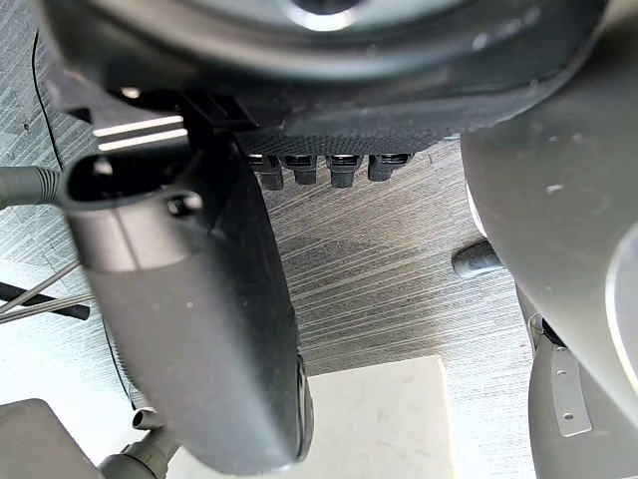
Input: Quick check: how far is point (267, 391) from point (483, 341)? Use mm.
Output: around 854 mm
Input: Which would the camera see as farther away: point (267, 391) or point (483, 341)?
Output: point (483, 341)
Input: From the camera, how far is point (454, 383)? Use mm.
Output: around 843 mm
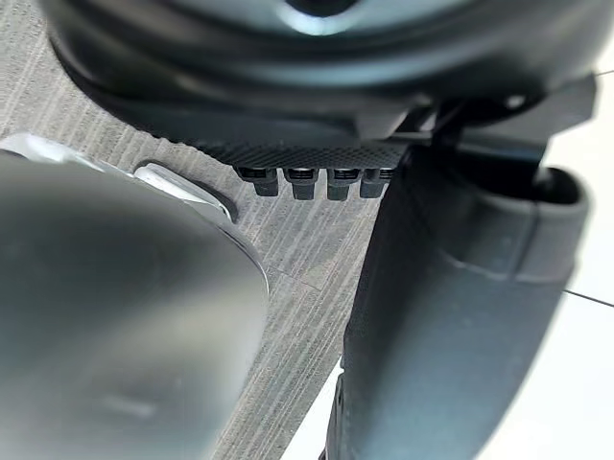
Input: Quick check: how far is point (59, 445) from point (288, 398)? Use mm.
Output: around 777 mm
Input: From the camera, how far is point (59, 445)? Use mm.
Output: around 67 mm
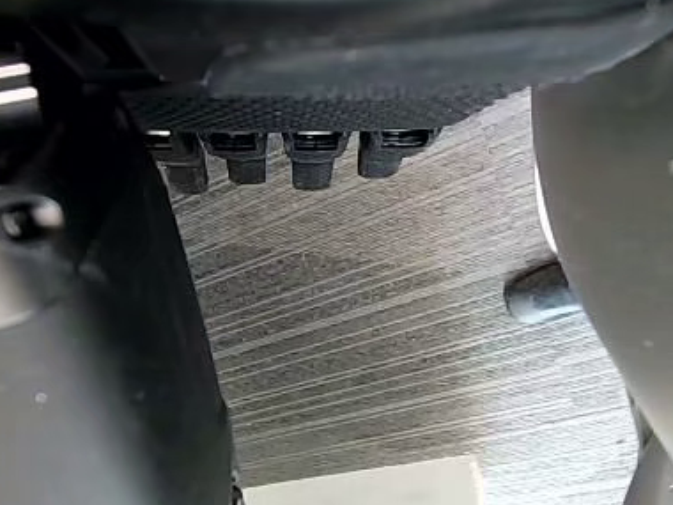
Input: Quick check: how far is point (642, 280) from point (379, 206)? Use mm.
Output: around 630 mm
Input: From the camera, how far is point (656, 146)? Use mm.
Output: around 85 mm
